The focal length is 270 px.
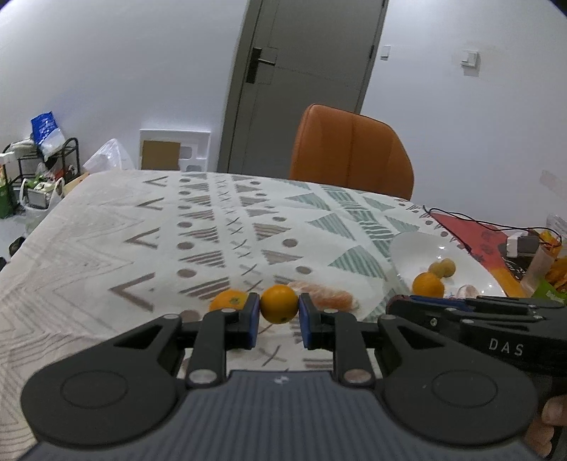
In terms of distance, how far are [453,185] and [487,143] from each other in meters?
0.261

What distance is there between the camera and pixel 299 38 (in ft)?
4.248

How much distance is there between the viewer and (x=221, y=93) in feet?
4.630

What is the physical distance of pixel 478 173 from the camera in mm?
826

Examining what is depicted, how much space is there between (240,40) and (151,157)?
910 millimetres

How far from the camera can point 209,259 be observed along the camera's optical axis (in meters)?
0.271

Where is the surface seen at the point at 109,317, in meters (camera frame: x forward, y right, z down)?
(0.178, -0.143, 0.068)

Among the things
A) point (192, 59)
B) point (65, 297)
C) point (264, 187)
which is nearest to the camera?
point (65, 297)

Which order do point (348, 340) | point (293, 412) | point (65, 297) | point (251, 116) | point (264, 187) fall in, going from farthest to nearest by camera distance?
point (251, 116) > point (264, 187) > point (65, 297) > point (348, 340) > point (293, 412)

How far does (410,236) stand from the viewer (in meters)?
0.351

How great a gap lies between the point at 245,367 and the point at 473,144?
1.160 m

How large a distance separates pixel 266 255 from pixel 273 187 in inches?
8.18

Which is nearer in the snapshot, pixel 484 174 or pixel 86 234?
pixel 86 234

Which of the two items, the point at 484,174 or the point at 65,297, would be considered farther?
the point at 484,174

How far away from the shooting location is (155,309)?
0.204 meters

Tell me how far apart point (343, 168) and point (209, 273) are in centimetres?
67.1

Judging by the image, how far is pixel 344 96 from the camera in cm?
157.4

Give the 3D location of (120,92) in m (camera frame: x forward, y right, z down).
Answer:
(1.221, -0.992, -0.892)

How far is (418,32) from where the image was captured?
100.1cm

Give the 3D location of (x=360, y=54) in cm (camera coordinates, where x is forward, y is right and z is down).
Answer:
(141.2, 53.4, -122.8)

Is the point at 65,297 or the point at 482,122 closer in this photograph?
the point at 65,297

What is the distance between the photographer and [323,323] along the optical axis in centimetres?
10.5

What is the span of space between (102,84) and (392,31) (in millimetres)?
1872
